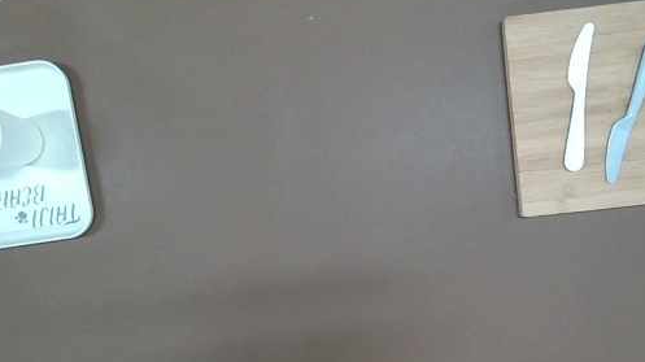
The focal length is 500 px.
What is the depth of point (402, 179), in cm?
62.1
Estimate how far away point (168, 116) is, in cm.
62.0
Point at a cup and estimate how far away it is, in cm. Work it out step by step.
Pixel: (3, 140)
Opposite edges: (5, 112), (5, 166)
Apparent size = 166 - 112 = 54 px
Real size ~ 6.4 cm
Distance = focal length * real size / apparent size = 500 * 6.4 / 54 = 59.3 cm
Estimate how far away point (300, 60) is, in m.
0.611
